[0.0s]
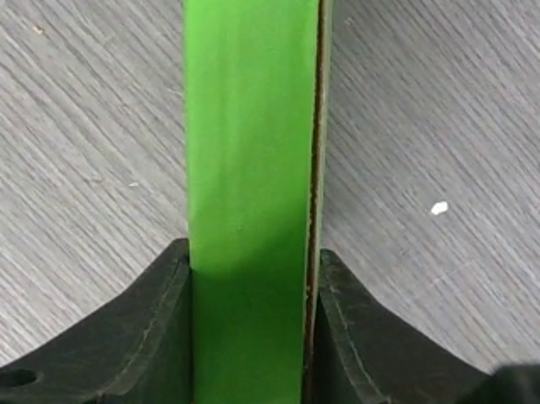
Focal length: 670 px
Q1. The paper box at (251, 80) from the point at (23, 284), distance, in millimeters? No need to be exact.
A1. 136 mm

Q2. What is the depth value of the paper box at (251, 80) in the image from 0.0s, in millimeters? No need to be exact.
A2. 106 mm

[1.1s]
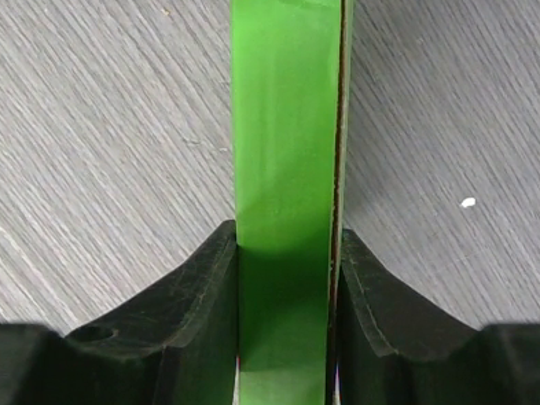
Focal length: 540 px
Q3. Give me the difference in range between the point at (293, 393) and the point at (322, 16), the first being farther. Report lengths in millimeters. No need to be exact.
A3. 29 mm

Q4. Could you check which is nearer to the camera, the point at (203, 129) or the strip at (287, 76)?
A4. the strip at (287, 76)

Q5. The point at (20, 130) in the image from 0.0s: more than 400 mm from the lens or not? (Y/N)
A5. N

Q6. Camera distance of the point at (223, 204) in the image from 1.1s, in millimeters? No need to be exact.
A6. 204 mm

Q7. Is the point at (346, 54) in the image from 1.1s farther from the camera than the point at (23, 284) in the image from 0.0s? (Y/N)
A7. N

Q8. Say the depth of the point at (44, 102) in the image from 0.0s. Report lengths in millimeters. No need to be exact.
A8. 192 mm

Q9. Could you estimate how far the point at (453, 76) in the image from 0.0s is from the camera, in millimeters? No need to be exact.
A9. 185 mm

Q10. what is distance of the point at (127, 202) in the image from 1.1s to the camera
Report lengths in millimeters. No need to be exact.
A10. 208 mm

